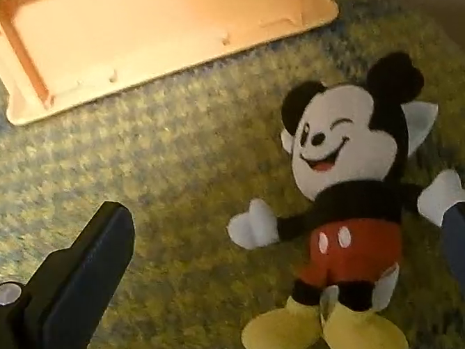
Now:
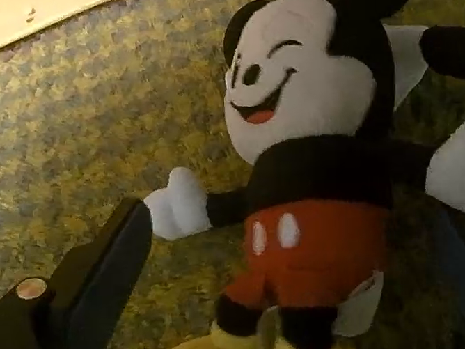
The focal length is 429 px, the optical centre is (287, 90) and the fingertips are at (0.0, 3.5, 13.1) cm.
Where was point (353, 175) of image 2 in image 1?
[381, 204]
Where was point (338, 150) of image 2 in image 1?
[373, 189]
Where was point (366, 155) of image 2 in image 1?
[389, 192]
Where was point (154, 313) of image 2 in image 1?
[235, 299]
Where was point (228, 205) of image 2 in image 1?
[289, 225]
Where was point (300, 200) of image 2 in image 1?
[351, 218]
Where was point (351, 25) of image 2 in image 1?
[383, 109]
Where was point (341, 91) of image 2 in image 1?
[376, 152]
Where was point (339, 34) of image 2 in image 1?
[375, 115]
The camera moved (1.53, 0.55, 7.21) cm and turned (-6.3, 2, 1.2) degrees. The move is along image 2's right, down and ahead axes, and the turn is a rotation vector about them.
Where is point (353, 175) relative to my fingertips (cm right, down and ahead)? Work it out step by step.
Match in image 1: (381, 204)
Lens distortion: too large to triangulate
Depth by eye: about 11.2 cm
Right of the camera = (x - centre x) * depth / focal length = (353 - 287) * 11.2 / 429 = 1.7 cm
Down from the camera = (y - centre y) * depth / focal length = (175 - 90) * 11.2 / 429 = 2.2 cm
Offset = (right, down, depth) - fingertips = (1.7, 2.2, 11.2) - (0.0, 3.5, 13.1) = (1.7, -1.3, -1.9) cm
Between the fingers? maybe
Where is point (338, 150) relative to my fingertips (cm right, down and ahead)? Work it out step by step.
Match in image 1: (373, 189)
Lens distortion: too large to triangulate
Depth by eye: about 11.6 cm
Right of the camera = (x - centre x) * depth / focal length = (338 - 287) * 11.6 / 429 = 1.4 cm
Down from the camera = (y - centre y) * depth / focal length = (150 - 90) * 11.6 / 429 = 1.6 cm
Offset = (right, down, depth) - fingertips = (1.4, 1.6, 11.6) - (0.0, 3.5, 13.1) = (1.4, -1.9, -1.5) cm
Between the fingers? no
